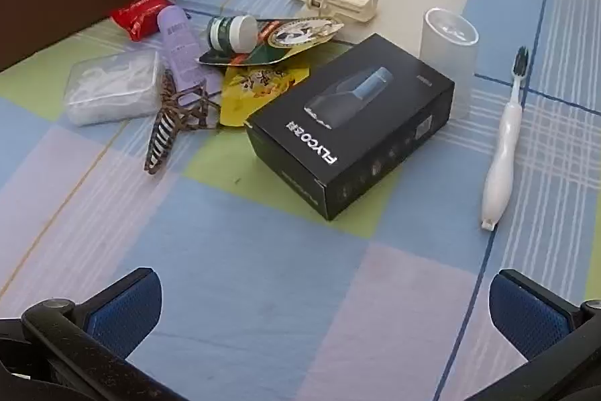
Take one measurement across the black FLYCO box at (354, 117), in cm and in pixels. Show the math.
Actual size ~ 9.2 cm
Edge pixels: (313, 68), (395, 166)
Size in pixels = sqrt((395 - 313)**2 + (166 - 68)**2) = 128 px
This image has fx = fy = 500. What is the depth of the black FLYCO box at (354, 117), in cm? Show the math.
Distance from the camera = focal length * actual size / size in pixels = 500 * 9.2 / 128 = 35.9 cm
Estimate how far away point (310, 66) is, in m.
0.43
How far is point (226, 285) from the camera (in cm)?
30.9
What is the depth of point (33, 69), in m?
0.45
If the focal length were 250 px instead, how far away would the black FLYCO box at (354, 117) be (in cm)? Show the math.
Distance from the camera = focal length * actual size / size in pixels = 250 * 9.2 / 128 = 18.0 cm
